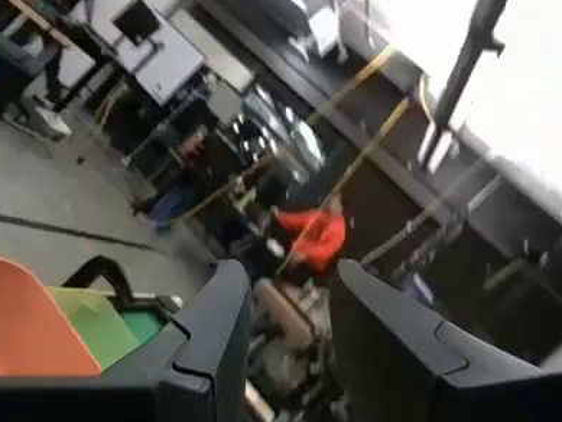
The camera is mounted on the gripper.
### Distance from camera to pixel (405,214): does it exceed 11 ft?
yes

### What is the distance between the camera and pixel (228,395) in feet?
Roughly 0.2 ft from the viewpoint.

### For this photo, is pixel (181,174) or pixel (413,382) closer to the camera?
Pixel (413,382) sits closer.

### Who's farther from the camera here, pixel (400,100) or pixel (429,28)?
Pixel (400,100), it's more distant.

